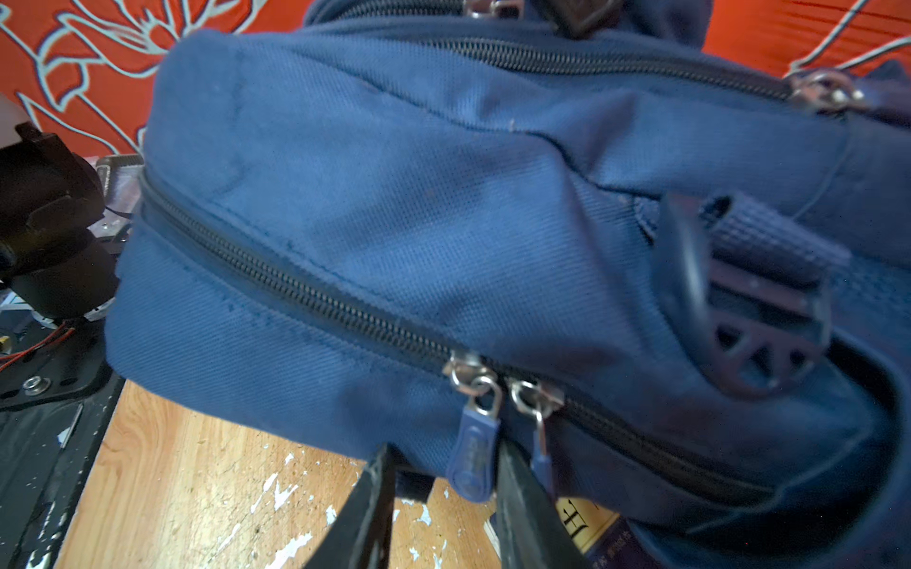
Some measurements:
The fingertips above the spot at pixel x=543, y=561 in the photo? yes
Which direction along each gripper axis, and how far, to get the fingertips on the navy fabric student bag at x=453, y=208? 0 cm to the right; 7 cm up; 1 cm forward
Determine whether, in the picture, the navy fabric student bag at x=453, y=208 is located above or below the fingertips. above
